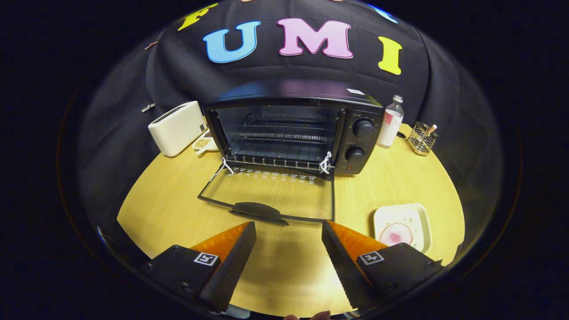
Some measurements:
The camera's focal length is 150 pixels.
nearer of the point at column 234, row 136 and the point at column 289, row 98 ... the point at column 289, row 98
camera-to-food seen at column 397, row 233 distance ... 7.7 inches
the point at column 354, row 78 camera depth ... 21.5 inches
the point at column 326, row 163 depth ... 11.2 inches
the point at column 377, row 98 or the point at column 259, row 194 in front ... the point at column 259, row 194
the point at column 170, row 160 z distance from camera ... 16.7 inches
